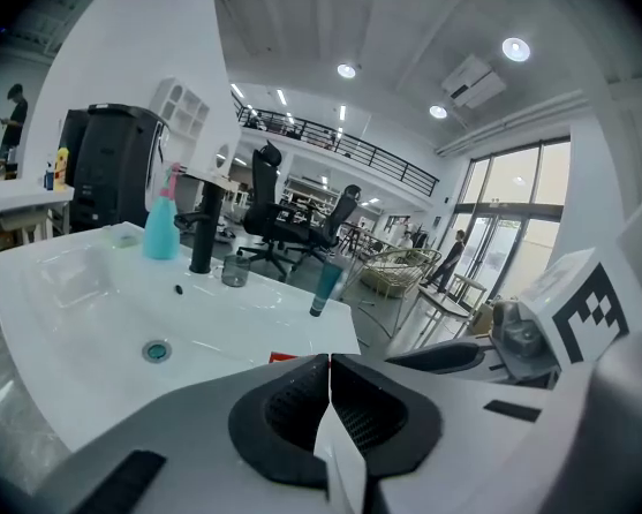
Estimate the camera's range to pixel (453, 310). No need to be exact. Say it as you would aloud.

one hundred nine centimetres

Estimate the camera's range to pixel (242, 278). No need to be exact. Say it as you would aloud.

thirty-four centimetres

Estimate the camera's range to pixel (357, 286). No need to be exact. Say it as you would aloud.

two hundred seventeen centimetres

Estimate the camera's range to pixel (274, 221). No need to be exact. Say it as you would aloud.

one hundred forty centimetres

